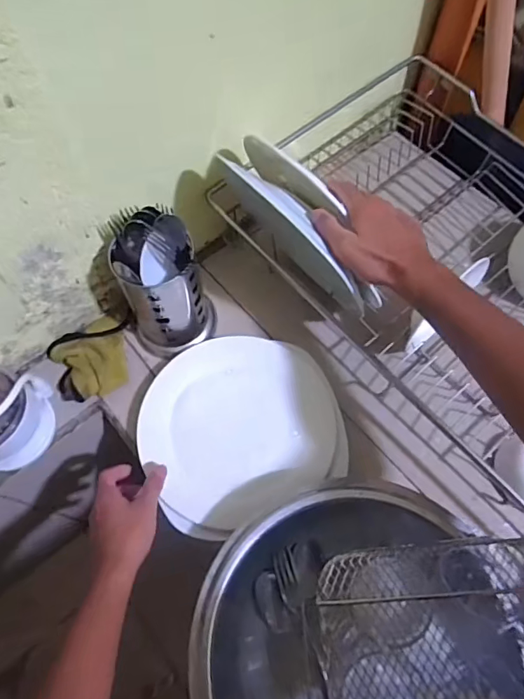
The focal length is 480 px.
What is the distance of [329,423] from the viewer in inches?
24.19

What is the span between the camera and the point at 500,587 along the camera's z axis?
0.44 m

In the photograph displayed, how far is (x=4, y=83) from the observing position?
390mm

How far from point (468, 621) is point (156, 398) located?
1.401ft

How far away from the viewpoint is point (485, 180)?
77.3cm

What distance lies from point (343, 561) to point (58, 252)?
1.477ft

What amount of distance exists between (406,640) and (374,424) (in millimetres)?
249

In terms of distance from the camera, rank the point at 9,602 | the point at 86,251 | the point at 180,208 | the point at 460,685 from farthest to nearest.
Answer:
the point at 9,602
the point at 180,208
the point at 86,251
the point at 460,685

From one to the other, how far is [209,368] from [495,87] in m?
0.61

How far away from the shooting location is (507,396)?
38.4cm

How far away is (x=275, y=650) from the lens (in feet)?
1.67

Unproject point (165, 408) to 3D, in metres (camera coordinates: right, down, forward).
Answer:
(-0.126, 0.077, 0.628)

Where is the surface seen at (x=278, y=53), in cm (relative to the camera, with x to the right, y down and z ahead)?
(2.7, -47.8, 77.3)

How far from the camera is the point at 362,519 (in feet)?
1.87

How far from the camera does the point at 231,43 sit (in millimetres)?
783

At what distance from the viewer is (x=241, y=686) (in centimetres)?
45.5

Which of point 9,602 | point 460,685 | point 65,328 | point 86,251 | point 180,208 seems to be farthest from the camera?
point 9,602

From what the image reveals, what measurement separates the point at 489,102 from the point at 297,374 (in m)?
0.53

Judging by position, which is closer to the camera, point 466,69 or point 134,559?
point 134,559

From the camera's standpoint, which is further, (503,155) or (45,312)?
(503,155)

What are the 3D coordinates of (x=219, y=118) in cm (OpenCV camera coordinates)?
(-7.4, -39.9, 82.5)

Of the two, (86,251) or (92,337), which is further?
(92,337)

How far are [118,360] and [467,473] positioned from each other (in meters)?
0.48
